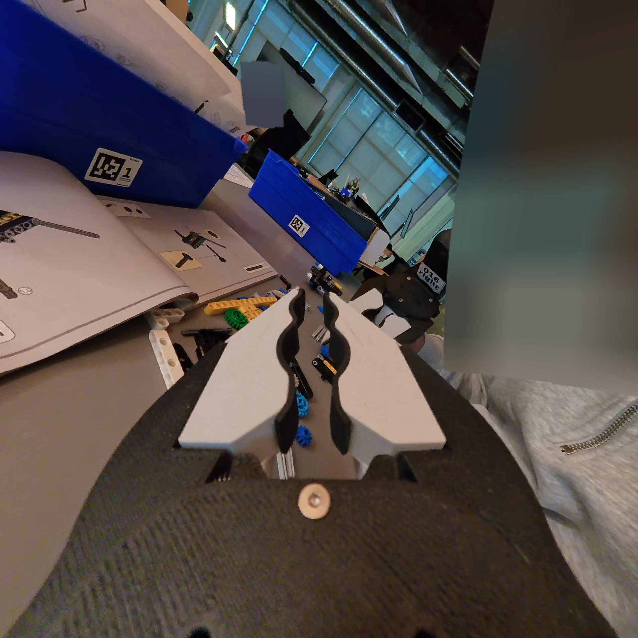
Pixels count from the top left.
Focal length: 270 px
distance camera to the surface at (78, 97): 0.164 meters.
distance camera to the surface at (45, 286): 0.132 meters.
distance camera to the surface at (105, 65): 0.160 meters.
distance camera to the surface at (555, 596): 0.042 meters.
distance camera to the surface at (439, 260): 0.296 meters.
